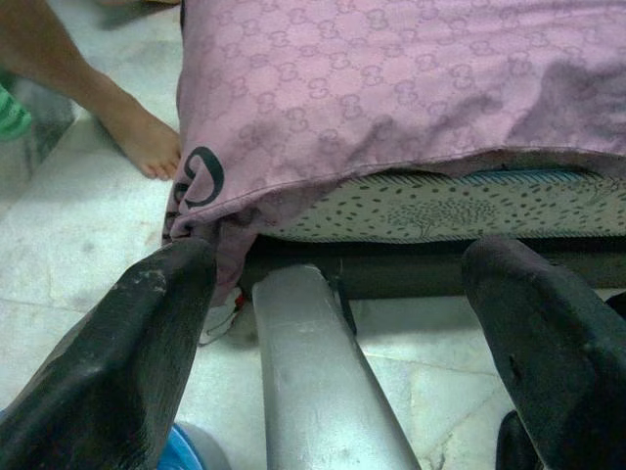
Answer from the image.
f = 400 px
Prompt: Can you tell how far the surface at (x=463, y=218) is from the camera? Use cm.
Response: 39.6 cm

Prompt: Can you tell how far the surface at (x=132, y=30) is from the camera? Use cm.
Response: 88.4 cm

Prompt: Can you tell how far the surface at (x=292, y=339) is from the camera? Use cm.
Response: 27.3 cm

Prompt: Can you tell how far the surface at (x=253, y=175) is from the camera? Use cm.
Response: 25.3 cm

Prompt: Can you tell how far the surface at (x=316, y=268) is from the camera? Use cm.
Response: 35.6 cm

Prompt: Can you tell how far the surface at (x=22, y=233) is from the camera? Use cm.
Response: 71.2 cm

